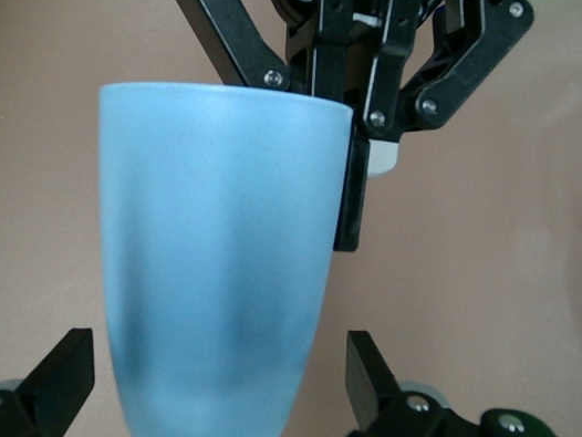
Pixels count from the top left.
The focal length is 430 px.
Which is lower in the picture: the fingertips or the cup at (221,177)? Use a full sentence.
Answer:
In the picture, the fingertips appear lower than the cup at (221,177).
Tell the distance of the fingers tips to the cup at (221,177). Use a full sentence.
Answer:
Right now, the cup at (221,177) is 70 millimetres from the gripper tips.
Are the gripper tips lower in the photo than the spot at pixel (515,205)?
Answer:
Yes.
